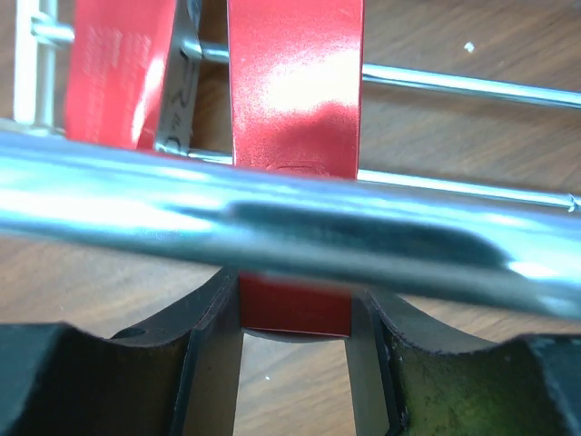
Input: What's the depth to the point at x=418, y=322? [mm]
Output: 82
Input: How far does the camera sit from the point at x=61, y=265? [mm]
Output: 239
Input: How much farther away does the point at x=534, y=58 sit than the point at x=157, y=101? [mm]
Output: 59
Input: How far is the point at x=258, y=165 away from the point at x=534, y=58? [mm]
Output: 185
Input: So how far away from us is the point at x=258, y=165 in this picture? [mm]
Output: 121
Input: How much distance lies between the point at x=418, y=322 and the point at x=61, y=265, point to point? [mm]
Output: 245
